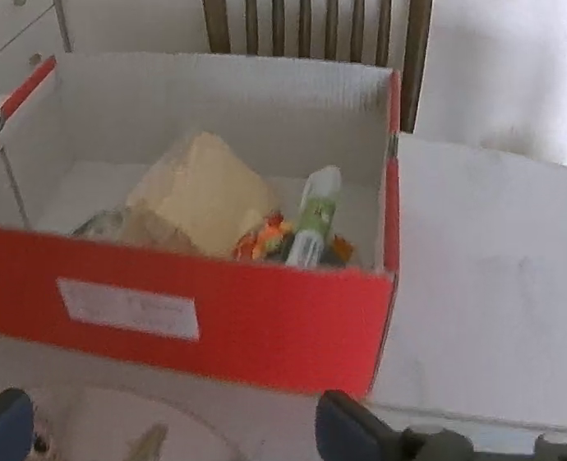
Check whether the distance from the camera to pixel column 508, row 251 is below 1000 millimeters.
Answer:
yes
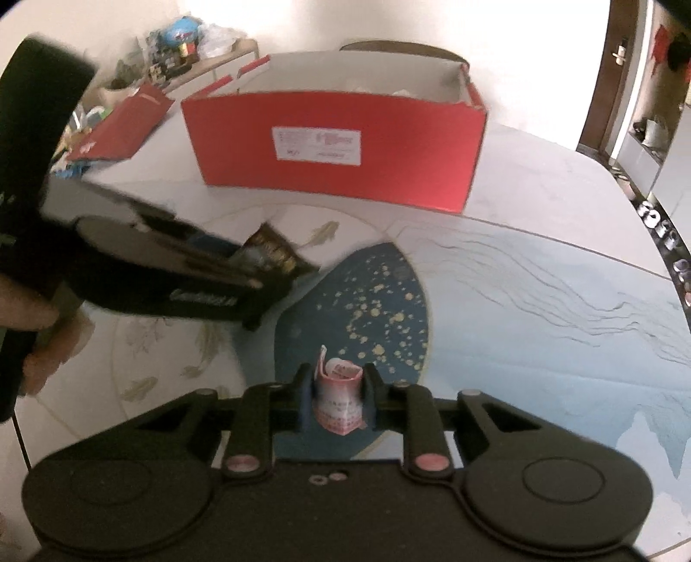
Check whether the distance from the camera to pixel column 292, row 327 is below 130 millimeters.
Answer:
no
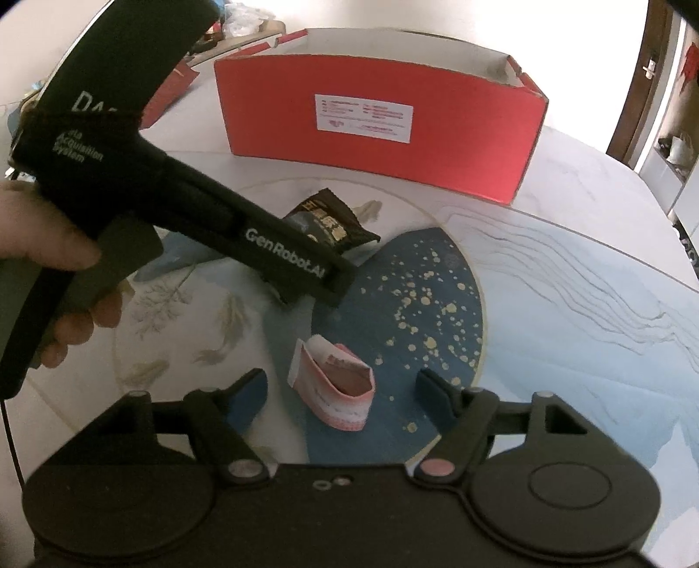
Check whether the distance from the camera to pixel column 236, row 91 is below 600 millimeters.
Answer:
yes
